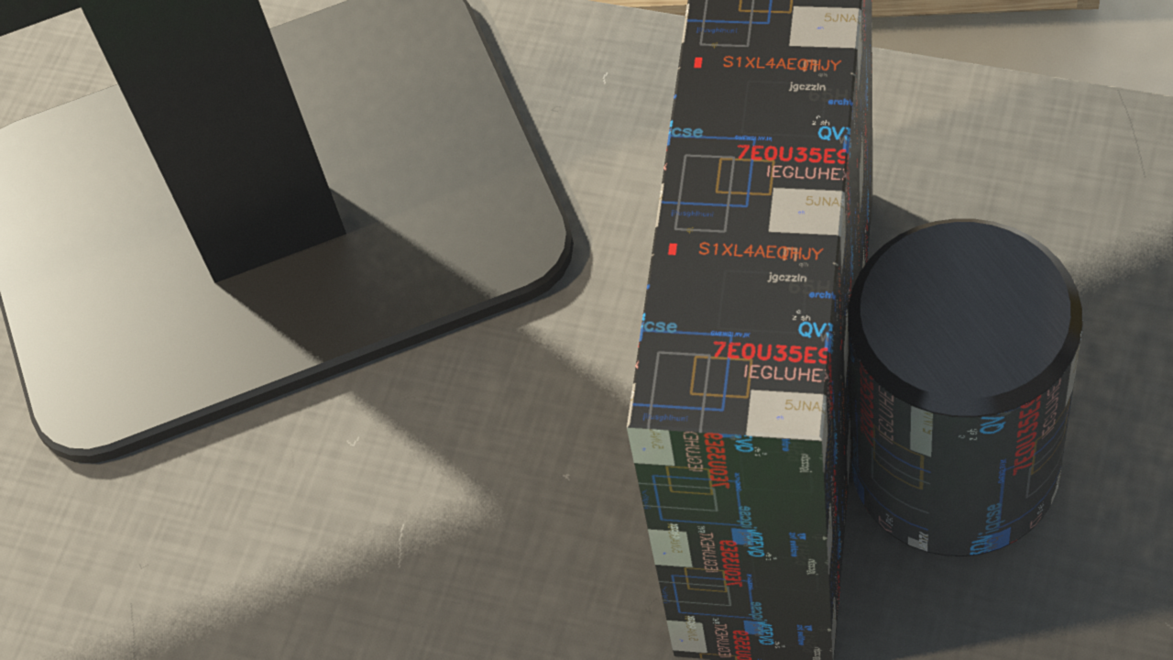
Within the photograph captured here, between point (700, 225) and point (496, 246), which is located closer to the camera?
point (700, 225)

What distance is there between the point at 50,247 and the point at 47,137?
5.6 centimetres

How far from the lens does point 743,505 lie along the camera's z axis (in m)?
0.654

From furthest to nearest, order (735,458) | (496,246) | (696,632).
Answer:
(496,246), (696,632), (735,458)

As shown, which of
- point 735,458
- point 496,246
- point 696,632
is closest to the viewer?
point 735,458

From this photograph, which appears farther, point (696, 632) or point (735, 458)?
point (696, 632)

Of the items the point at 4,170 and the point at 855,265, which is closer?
the point at 855,265

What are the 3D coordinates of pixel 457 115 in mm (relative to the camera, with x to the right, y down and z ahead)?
(-52, -87, 885)

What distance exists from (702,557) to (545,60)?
290mm

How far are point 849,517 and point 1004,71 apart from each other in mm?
208

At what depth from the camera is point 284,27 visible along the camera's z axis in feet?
3.017

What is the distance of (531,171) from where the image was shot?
866 mm

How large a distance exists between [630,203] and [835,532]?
0.201 metres

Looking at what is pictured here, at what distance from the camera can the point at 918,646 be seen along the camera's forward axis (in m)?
0.755

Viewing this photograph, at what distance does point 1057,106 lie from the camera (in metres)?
0.865

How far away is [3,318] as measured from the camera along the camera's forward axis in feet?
2.858

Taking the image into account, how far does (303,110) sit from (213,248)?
86 millimetres

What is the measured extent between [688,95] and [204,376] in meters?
0.253

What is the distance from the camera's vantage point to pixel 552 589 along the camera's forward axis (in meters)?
0.782

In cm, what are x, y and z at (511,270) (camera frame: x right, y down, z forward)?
(-2.9, -2.3, 84.3)

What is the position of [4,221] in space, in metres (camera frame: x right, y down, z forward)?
(-0.235, -0.044, 0.884)

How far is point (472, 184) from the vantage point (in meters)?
0.866

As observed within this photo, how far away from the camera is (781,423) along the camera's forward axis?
2.019 ft
